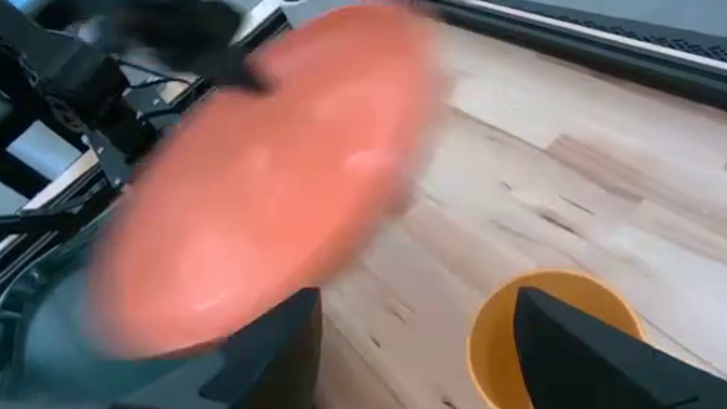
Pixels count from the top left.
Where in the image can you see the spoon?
I don't see any spoon in this image.
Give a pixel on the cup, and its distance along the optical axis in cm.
(500, 355), 25.3 cm
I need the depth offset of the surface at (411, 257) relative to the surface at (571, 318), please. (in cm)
About 31.9 cm.
